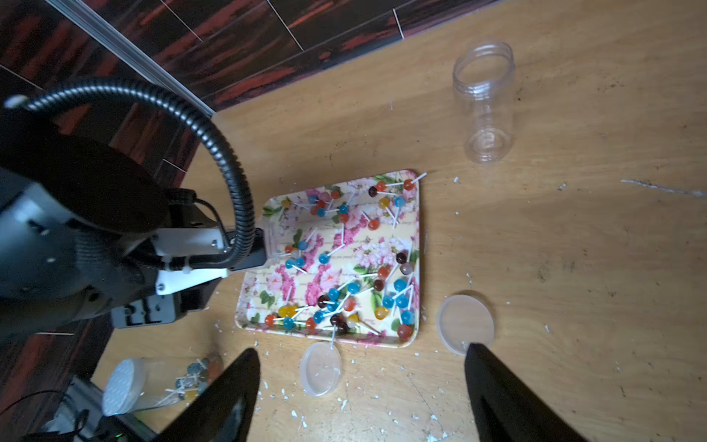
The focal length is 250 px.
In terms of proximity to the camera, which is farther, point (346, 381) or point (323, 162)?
point (323, 162)

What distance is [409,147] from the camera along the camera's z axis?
0.378 metres

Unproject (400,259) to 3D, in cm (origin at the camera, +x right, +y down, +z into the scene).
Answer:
(5.2, 4.6, 30.0)

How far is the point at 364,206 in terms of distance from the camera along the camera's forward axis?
0.371 metres

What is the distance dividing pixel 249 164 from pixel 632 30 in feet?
2.138

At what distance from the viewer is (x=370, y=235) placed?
1.138 feet

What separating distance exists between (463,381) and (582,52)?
1.291ft

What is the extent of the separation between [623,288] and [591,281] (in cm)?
2.1

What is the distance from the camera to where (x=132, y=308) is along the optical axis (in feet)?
0.696

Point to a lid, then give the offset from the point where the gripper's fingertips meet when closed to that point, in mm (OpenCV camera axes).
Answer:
[465,324], offset (110, 50, 158)

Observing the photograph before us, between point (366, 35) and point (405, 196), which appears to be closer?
point (405, 196)

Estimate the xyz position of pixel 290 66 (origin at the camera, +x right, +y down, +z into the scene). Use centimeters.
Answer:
(-17.0, -35.9, 62.2)

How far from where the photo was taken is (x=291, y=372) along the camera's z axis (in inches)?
12.90

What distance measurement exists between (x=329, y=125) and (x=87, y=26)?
0.656m

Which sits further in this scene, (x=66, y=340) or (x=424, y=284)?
(x=66, y=340)

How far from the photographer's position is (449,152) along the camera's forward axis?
344 millimetres

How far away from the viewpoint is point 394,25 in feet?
1.616

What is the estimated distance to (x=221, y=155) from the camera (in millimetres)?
125
